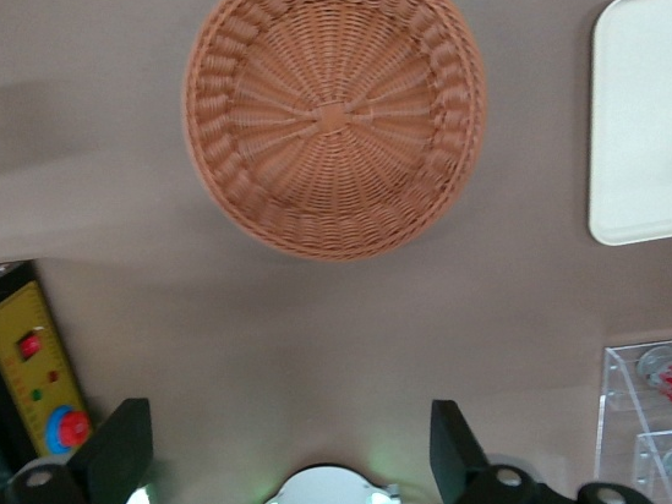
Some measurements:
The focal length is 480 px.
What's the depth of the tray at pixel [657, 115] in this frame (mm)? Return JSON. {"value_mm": 514}
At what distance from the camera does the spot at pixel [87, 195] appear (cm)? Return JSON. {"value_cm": 54.0}
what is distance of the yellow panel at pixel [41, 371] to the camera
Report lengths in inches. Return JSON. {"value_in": 21.9}
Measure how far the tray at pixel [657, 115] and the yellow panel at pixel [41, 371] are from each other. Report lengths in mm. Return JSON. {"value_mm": 757}
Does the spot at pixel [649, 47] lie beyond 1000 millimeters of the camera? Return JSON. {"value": false}
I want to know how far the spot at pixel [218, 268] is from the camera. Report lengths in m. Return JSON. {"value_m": 0.573}
